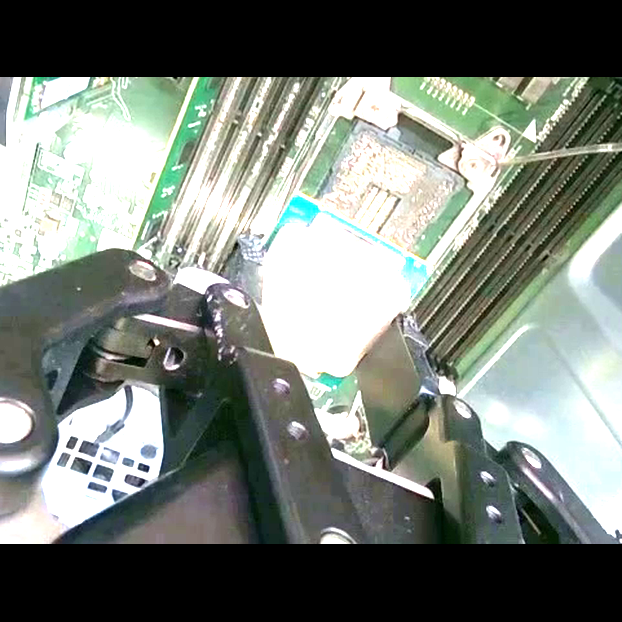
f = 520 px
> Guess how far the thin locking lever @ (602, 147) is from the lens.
~0.206m
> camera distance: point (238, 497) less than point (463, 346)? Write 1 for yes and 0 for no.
1
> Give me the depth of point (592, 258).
~0.231m
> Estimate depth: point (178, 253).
~0.225m
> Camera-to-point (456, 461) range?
~0.096m
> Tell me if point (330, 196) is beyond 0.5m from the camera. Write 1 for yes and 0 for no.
0
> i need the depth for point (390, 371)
~0.141m
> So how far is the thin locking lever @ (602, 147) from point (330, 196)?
~0.107m
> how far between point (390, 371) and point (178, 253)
~0.124m
